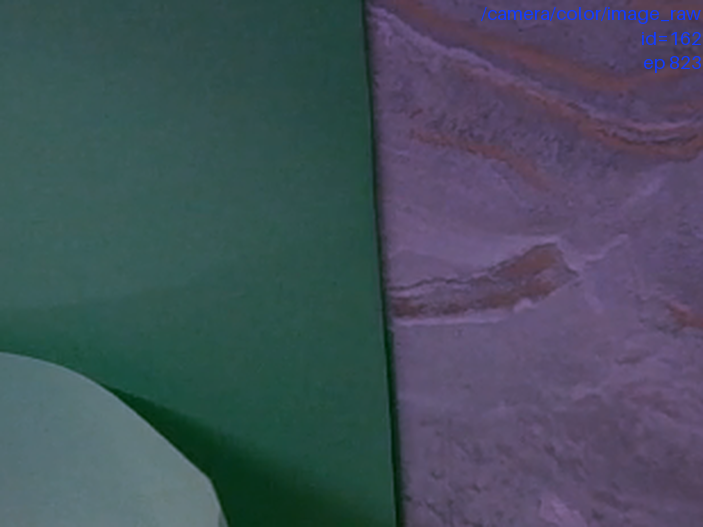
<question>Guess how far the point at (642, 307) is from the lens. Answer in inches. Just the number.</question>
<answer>3.9</answer>
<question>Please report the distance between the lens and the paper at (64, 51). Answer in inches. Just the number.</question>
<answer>5.2</answer>
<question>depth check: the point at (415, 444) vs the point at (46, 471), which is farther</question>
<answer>point at (46, 471)</answer>
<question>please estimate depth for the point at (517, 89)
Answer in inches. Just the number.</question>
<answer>4.0</answer>
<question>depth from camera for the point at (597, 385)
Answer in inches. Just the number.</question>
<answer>4.1</answer>
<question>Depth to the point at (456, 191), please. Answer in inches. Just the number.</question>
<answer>4.3</answer>
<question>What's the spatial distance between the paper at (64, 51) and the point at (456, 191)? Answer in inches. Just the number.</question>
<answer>2.6</answer>
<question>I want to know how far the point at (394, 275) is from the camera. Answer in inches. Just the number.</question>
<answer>4.6</answer>
